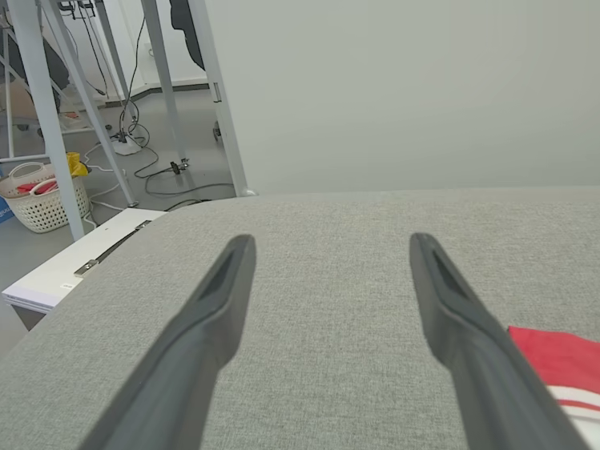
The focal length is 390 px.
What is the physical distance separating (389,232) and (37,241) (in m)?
1.420

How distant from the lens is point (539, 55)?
0.534 m

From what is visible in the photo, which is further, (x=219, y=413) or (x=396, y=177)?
(x=396, y=177)

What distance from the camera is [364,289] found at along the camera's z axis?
0.310 meters

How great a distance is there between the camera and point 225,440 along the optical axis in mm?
227

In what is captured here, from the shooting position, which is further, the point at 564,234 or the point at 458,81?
the point at 458,81

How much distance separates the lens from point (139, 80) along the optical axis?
2.898 meters

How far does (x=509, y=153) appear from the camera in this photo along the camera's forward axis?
0.618 meters

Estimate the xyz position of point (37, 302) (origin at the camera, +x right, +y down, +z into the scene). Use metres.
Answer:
(-0.484, 0.142, 0.729)

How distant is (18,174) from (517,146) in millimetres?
1688

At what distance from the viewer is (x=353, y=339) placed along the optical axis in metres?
0.269

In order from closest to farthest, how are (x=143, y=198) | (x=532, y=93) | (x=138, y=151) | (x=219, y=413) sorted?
(x=219, y=413), (x=532, y=93), (x=143, y=198), (x=138, y=151)

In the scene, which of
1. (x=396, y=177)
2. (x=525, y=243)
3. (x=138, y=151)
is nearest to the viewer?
(x=525, y=243)

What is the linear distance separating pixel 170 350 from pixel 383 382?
19.9cm

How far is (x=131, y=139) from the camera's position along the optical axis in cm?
206.9

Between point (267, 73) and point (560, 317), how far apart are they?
569mm

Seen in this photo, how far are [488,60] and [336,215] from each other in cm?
35.9

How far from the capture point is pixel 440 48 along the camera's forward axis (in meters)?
0.567

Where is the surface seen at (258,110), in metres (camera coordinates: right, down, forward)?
(-0.074, -0.207, 0.705)

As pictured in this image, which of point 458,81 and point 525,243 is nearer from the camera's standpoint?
point 525,243

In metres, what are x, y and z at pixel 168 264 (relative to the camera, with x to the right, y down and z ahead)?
(-0.132, 0.040, 0.399)

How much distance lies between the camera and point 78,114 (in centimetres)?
246.9

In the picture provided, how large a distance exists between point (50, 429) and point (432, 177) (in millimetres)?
619
